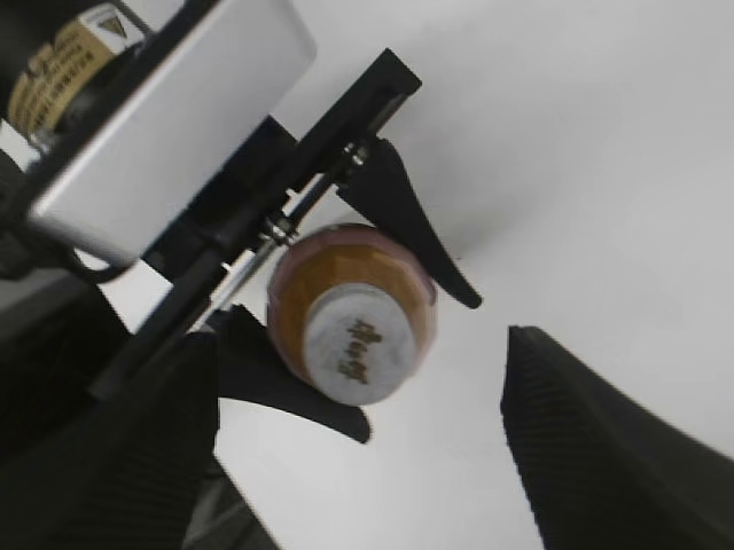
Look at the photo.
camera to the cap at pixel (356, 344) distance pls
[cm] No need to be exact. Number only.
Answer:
14
